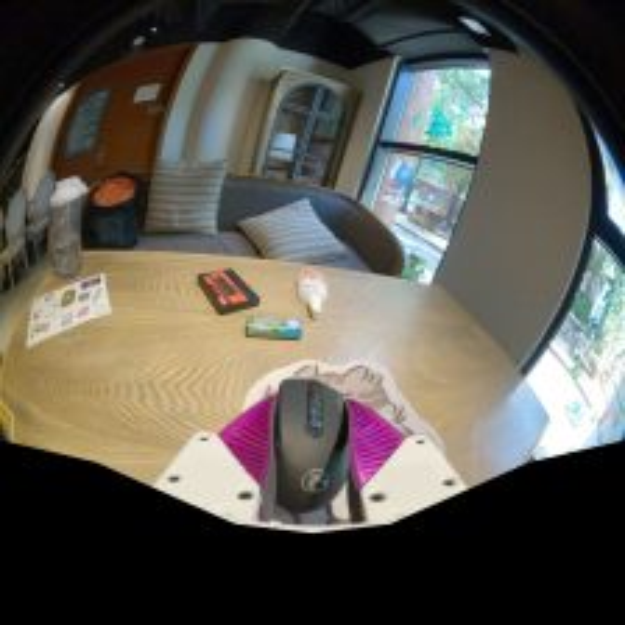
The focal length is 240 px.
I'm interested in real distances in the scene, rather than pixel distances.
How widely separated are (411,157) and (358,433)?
2.03 meters

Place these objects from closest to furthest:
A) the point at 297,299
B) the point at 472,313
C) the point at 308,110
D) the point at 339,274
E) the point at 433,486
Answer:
the point at 433,486, the point at 297,299, the point at 339,274, the point at 472,313, the point at 308,110

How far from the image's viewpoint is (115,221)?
0.79 meters

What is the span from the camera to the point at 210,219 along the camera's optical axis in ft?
3.87

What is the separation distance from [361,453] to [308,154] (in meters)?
2.70

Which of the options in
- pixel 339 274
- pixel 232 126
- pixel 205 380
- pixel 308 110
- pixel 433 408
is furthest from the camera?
pixel 232 126

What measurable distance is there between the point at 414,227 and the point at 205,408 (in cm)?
178.4

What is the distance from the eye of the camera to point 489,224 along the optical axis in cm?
87.7

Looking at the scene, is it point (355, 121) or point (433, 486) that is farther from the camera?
point (355, 121)

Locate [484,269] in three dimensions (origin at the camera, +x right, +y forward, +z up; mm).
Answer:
(816, 942, 202)

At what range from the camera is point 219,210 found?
1.22m

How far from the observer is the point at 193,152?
5.965 feet

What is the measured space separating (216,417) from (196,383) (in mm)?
53

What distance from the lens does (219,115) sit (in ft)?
5.38

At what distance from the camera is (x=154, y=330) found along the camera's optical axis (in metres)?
0.31

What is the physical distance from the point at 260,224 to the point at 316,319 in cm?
96.7

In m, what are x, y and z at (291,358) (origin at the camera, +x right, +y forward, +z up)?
(-0.031, 0.350, -0.068)

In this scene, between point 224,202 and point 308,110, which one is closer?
point 224,202

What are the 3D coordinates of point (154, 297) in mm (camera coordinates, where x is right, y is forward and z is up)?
(-284, 372, 26)

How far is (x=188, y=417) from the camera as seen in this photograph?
228 mm

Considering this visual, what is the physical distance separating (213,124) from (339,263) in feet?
6.45

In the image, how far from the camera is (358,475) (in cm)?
7.7

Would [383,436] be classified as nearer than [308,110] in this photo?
Yes
